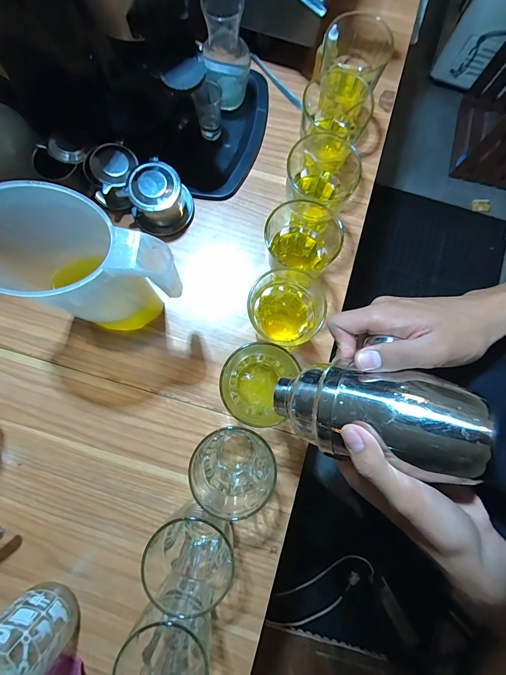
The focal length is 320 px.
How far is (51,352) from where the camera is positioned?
46.4cm

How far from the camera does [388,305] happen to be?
0.856 feet

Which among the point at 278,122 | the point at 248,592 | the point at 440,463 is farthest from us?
the point at 278,122

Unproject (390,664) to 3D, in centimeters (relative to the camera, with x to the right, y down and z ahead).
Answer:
(53.9, 128.2, 126.4)

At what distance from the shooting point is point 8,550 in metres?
0.427

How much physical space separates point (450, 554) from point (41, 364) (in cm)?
50.9

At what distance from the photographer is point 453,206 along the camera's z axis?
65.45 inches

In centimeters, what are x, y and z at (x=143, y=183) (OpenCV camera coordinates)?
(-14.9, -20.9, 43.7)

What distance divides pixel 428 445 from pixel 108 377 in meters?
0.407

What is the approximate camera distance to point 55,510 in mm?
435

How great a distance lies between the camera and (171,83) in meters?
0.359

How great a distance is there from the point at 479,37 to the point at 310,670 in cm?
272.4

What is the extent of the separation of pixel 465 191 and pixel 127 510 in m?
2.090

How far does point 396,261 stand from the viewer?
156.0cm

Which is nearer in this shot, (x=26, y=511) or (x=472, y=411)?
(x=472, y=411)

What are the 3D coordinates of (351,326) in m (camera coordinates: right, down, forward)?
(0.081, -0.009, 0.267)

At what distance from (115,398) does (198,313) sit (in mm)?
168

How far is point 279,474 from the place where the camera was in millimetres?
446

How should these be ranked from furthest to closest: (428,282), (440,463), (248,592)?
(428,282) > (248,592) > (440,463)

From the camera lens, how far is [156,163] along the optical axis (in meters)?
0.444

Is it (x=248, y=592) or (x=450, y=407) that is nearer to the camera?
(x=450, y=407)

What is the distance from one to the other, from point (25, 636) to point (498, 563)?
1.478 feet

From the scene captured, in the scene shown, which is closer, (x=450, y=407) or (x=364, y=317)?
(x=450, y=407)
